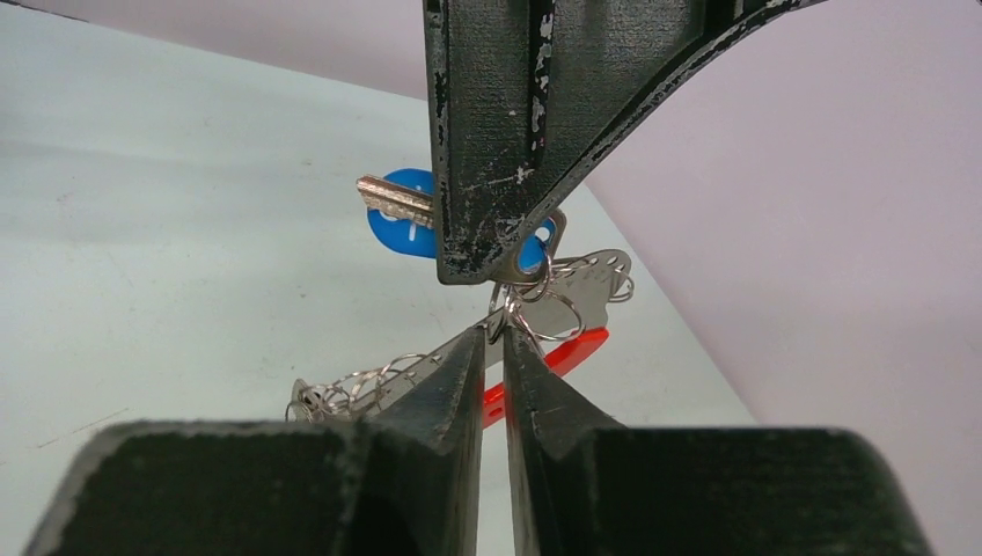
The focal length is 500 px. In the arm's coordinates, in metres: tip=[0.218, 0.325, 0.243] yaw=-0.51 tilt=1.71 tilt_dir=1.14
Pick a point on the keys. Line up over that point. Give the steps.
Keys: pixel (400, 220)
Where the gripper would land: (493, 337)
Error right in the image ≈ -0.039 m
Error up in the image ≈ 0.004 m
Image right, in the arm's axes = (cos(yaw), sin(yaw)) = (cos(-0.51), sin(-0.51)) = (0.873, -0.488)
Image up, in the arm's axes = (-sin(yaw), cos(yaw)) = (0.488, 0.873)
Move = error right × image right + error up × image up = -0.039 × (0.873, -0.488) + 0.004 × (0.488, 0.873) = (-0.032, 0.023) m
Goal = tip + move = (0.218, 0.325) + (-0.032, 0.023) = (0.186, 0.348) m
Length of the move = √((-0.032)² + 0.023²) = 0.039 m
Already lined up (within 0.02 m)? 0.039 ≥ 0.02, so no
